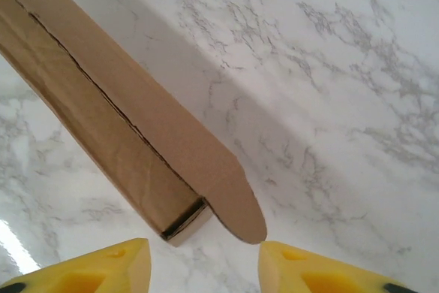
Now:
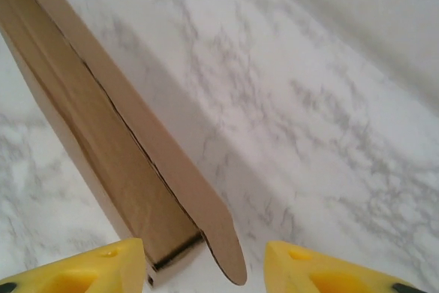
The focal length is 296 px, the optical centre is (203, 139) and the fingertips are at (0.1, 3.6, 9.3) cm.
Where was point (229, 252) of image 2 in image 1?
[241, 210]
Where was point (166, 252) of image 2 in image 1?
[174, 217]
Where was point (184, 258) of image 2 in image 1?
[195, 220]
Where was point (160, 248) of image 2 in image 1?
[166, 214]
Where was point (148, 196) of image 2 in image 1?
[145, 159]
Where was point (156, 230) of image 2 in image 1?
[159, 193]
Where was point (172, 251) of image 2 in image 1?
[179, 216]
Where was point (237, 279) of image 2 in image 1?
[253, 237]
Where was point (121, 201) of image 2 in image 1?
[116, 170]
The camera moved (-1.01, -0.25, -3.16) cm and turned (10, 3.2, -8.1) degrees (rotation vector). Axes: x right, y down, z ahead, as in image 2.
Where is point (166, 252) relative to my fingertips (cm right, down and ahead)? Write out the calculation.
In image 1: (174, 217)
Lens distortion: small
Without the rotation = (174, 217) rotated by (-10, -3.2, 8.1) degrees = (139, 270)
Shift in x = 139 − 166 = -27 px
Pixels from centre = 139 − 203 = -64 px
Depth = (focal length × move right − pixels from centre × move ahead) ÷ shift = (296 × (-1.01) − (-64) × (-3.16)) ÷ (-27) = (-298.96 − 202.24) ÷ (-27) = -501.2 ÷ (-27) = 18.6 cm
Right of the camera = (x − centre x) × depth ÷ focal length = (166 − 203) × 18.6 ÷ 296 = -2.3 cm
Down from the camera = (y − centre y) × depth ÷ focal length = (252 − 139) × 18.6 ÷ 296 = 7.1 cm
Offset = (right, down, depth) − fingertips = (-2.3, 7.1, 18.6) − (0.1, 3.6, 9.3) = (-2.4, 3.5, 9.3) cm
Between the fingers? no
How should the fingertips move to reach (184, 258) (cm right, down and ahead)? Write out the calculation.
In image 1: (195, 220)
Lens distortion: small
Without the rotation = (195, 220) rotated by (-10, -3.2, 8.1) degrees = (161, 276)
Shift in x = 161 − 184 = -23 px
Pixels from centre = 161 − 203 = -42 px
Depth = (focal length × move right − pixels from centre × move ahead) ÷ shift = (296 × (-1.01) − (-42) × (-3.16)) ÷ (-23) = (-298.96 − 132.72) ÷ (-23) = -431.68 ÷ (-23) = 18.8 cm
Right of the camera = (x − centre x) × depth ÷ focal length = (184 − 203) × 18.8 ÷ 296 = -1.2 cm
Down from the camera = (y − centre y) × depth ÷ focal length = (258 − 139) × 18.8 ÷ 296 = 7.6 cm
Offset = (right, down, depth) − fingertips = (-1.2, 7.6, 18.8) − (0.1, 3.6, 9.3) = (-1.3, 4.0, 9.5) cm
Between the fingers? no
